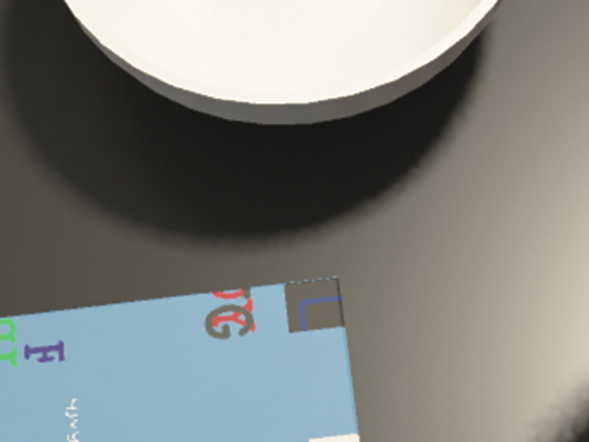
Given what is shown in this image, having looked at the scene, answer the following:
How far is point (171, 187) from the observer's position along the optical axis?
1.900 ft

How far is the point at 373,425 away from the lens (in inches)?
21.41

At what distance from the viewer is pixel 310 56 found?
1.938ft

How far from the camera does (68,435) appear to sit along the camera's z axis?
1.671 feet
